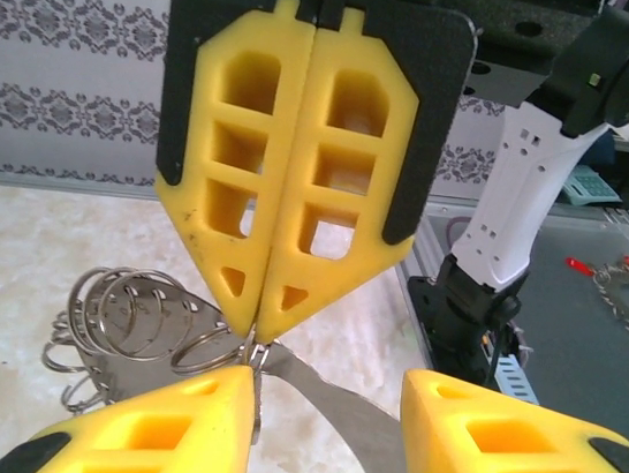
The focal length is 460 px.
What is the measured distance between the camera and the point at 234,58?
0.258 ft

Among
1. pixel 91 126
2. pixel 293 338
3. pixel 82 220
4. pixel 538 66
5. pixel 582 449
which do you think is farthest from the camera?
pixel 91 126

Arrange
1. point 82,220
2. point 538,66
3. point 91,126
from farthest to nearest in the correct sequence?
point 91,126, point 82,220, point 538,66

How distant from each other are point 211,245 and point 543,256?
2.548 ft

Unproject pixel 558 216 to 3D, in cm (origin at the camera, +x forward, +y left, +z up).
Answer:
(85.8, -46.9, 3.9)

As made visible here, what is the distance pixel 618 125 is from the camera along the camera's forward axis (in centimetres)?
29.7

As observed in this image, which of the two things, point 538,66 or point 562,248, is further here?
point 562,248

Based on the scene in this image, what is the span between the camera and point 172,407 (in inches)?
2.93

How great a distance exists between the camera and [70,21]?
1.907 feet

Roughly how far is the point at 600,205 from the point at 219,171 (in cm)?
104.3

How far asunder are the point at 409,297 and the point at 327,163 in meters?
0.56

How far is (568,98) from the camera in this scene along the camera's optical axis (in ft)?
0.99

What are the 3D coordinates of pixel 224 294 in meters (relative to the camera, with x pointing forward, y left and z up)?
(0.093, 0.018, -0.012)

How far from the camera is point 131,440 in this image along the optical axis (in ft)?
0.24

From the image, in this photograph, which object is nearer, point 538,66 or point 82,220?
point 538,66

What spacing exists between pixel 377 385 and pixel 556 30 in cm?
46.1

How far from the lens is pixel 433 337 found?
559 mm

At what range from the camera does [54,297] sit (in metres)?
0.51

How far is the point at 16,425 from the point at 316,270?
1.453 feet

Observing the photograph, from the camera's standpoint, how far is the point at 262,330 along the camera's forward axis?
0.09m

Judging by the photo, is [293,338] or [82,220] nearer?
[293,338]

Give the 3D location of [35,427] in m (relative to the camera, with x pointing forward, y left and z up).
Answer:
(0.407, 0.247, -0.169)

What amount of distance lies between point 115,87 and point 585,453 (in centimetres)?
70.8
